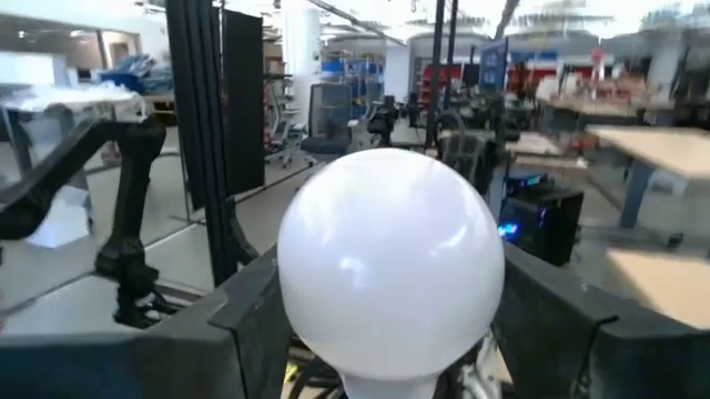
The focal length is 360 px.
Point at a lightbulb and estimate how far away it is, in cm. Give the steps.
Pixel: (391, 261)
Endpoints: (279, 273), (504, 273)
Size in pixels = 504 - 279 = 225 px
True size ≈ 5.1 cm
Distance = focal length · true size / size in pixels = 360 · 5.1 / 225 = 8.2 cm
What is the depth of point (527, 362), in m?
0.080
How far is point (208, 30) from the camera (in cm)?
50.1
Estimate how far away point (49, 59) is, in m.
2.832
